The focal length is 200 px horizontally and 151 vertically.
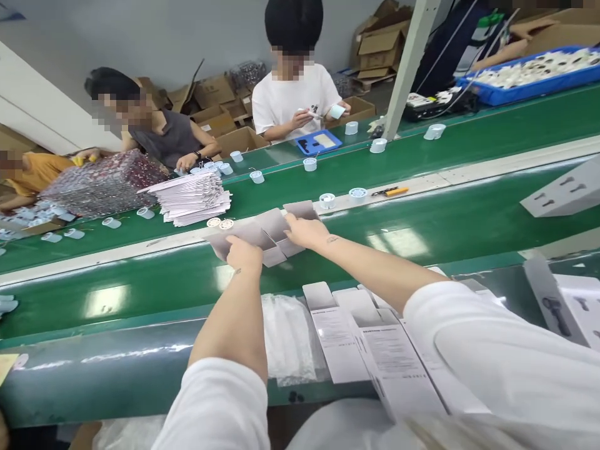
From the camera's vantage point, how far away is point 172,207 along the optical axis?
767mm

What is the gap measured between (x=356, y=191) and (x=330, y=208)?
0.11m

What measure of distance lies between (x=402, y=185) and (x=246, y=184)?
0.64 metres

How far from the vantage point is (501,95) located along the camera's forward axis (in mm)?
916

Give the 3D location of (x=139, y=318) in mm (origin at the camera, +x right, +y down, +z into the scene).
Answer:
(-527, 409, 561)

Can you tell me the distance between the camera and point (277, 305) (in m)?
0.51

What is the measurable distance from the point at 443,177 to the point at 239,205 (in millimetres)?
813

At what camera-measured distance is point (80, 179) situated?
0.78 metres

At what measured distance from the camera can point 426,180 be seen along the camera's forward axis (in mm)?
790

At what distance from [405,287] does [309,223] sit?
9.25 inches

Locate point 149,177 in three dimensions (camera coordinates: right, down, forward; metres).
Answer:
(-0.783, -0.325, 0.904)

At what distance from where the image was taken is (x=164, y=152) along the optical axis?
3.583 feet

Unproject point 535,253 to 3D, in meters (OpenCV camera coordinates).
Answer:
(0.576, 0.094, 0.602)

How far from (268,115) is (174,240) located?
96.1cm

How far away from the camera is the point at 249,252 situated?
1.357 ft

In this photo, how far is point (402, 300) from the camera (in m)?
0.30

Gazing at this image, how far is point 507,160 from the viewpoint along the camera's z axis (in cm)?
79.0
